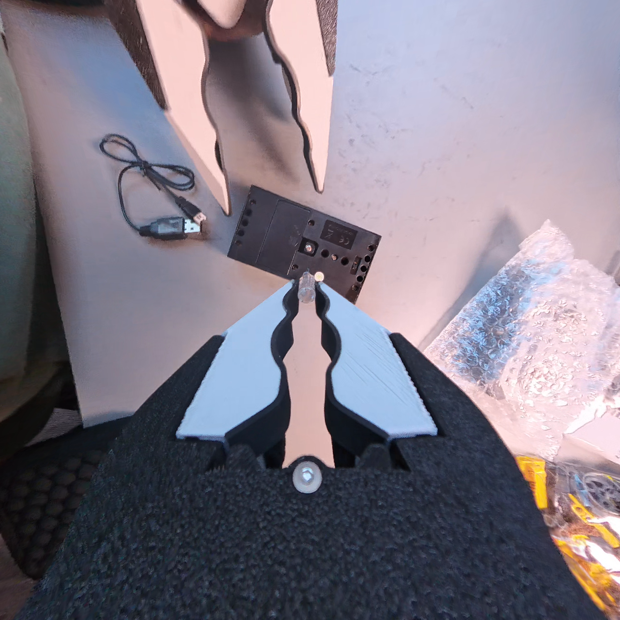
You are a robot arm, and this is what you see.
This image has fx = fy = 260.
how far away is the point at (533, 441) from the camera in this shot
Reply in plain English. Answer: Estimated at 21cm.
What is the depth value of the point at (5, 560)? Reply in plain English. Answer: I'd estimate 105cm.
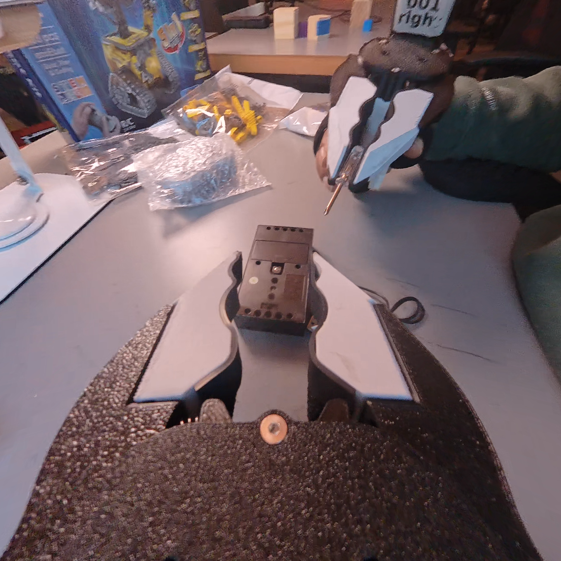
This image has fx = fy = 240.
how far away is the point at (79, 149) from the camera in this shot
Reply in plain English. Answer: Estimated at 35cm.
What is the depth value of the point at (99, 215)? Reply in plain English. Answer: I'd estimate 29cm.
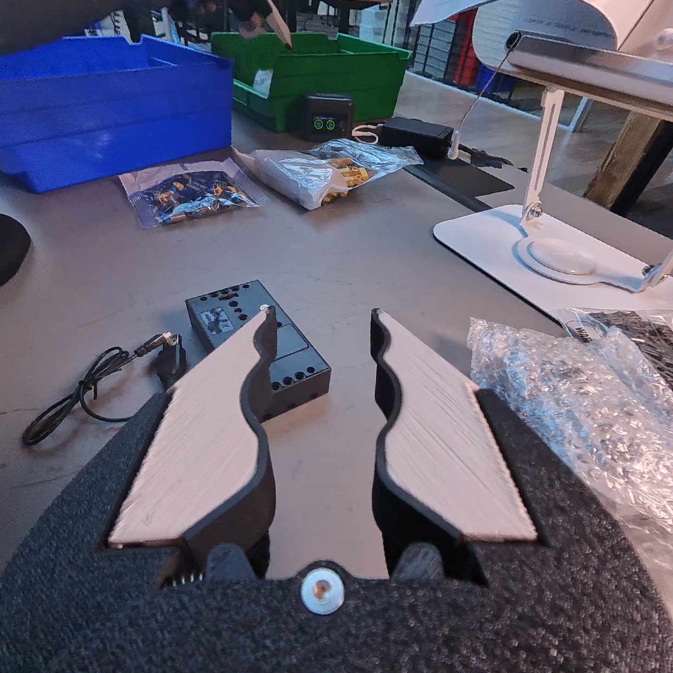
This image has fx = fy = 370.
how far away is the point at (300, 57) from the camera in this shot
Reply in plain English. Answer: Estimated at 56cm.
What is the depth value of the point at (429, 464)? Reply in plain English. Answer: I'd estimate 7cm.
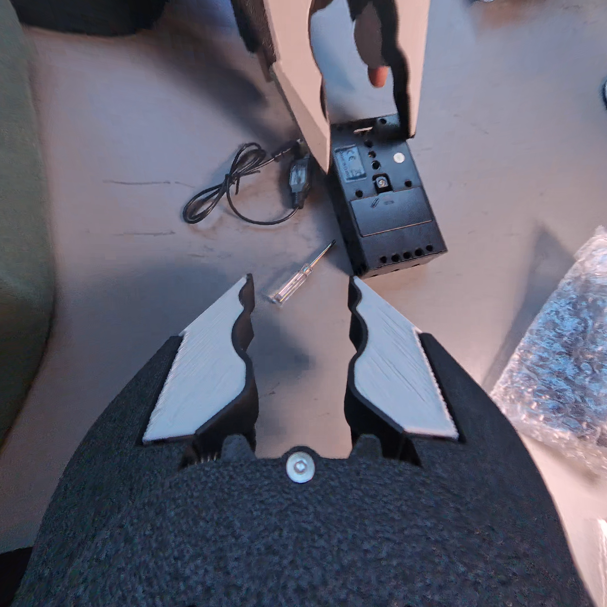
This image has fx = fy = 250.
how far away is the point at (492, 139) from the camera in this shot
Reply in plain English. Answer: Estimated at 21cm.
What is the depth value of the point at (603, 147)? Reply in plain English. Answer: I'd estimate 22cm.
